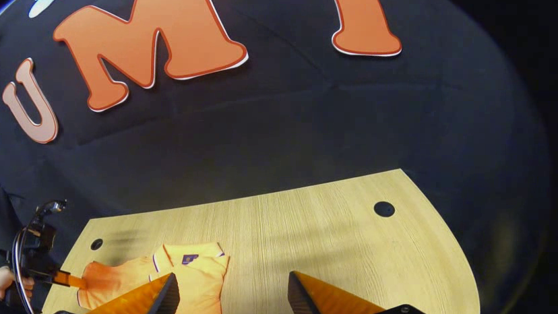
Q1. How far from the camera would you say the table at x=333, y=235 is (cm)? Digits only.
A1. 43.2

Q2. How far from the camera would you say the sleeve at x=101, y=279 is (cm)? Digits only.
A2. 30.4

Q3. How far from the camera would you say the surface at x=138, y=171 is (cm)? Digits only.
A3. 46.9

